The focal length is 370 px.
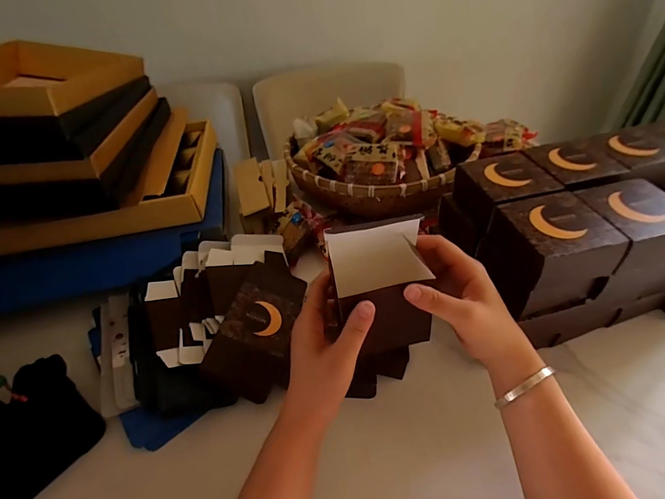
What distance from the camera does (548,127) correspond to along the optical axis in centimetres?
162.4

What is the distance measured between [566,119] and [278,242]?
1560mm

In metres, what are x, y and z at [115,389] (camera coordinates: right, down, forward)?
(-0.254, 0.164, 0.435)

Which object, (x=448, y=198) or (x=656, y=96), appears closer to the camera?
(x=448, y=198)

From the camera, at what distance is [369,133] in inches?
25.39

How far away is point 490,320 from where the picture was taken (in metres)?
0.31

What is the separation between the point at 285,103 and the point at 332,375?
914 millimetres

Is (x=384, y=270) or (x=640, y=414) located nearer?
(x=384, y=270)

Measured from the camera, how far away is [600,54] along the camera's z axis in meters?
1.41

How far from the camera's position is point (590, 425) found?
39.5 centimetres

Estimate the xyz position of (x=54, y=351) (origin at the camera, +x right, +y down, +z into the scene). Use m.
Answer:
(-0.354, 0.130, 0.473)

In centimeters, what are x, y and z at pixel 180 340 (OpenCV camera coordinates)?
(-18.4, 11.1, 45.0)

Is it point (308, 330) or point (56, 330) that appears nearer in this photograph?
point (308, 330)

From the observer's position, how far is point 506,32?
148.7 cm

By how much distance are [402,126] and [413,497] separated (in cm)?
56.6

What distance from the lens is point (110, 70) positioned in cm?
62.9

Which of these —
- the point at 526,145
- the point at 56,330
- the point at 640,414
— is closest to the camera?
the point at 640,414

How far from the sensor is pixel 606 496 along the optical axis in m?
0.29

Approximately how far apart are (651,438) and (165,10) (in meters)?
1.90

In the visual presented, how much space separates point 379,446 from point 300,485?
278mm

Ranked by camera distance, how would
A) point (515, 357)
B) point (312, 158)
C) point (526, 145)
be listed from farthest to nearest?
1. point (526, 145)
2. point (312, 158)
3. point (515, 357)

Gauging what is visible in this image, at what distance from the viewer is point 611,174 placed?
1.358 feet

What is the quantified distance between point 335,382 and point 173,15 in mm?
1727
